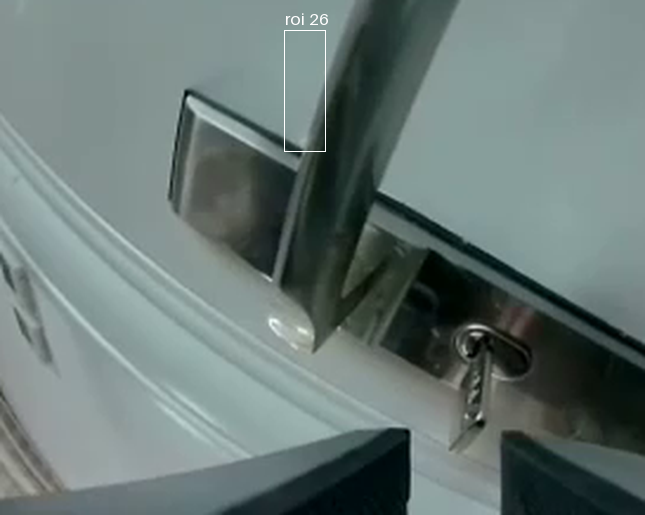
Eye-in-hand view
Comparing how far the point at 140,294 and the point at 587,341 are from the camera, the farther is the point at 140,294.
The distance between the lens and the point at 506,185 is one hundred twenty-two millimetres.
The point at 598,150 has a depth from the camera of ninety-nine millimetres.
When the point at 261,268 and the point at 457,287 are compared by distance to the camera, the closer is the point at 457,287.
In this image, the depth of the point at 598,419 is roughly one hundred twenty-nine millimetres.
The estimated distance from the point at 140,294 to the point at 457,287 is two hundred thirty-six millimetres.
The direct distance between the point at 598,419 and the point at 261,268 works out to one hundred eighty-nine millimetres.
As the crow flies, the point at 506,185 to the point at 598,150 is thirty-eight millimetres.
